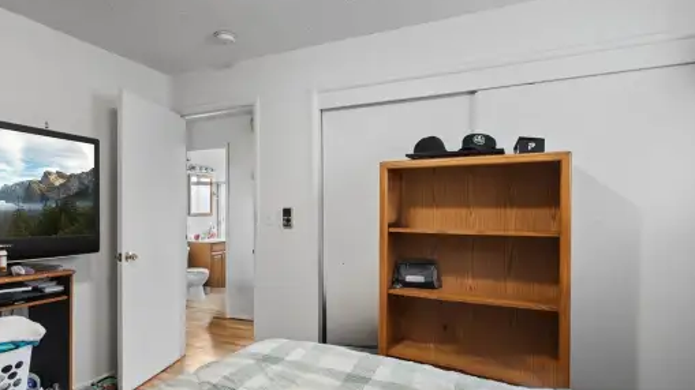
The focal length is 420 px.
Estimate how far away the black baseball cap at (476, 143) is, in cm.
204.7
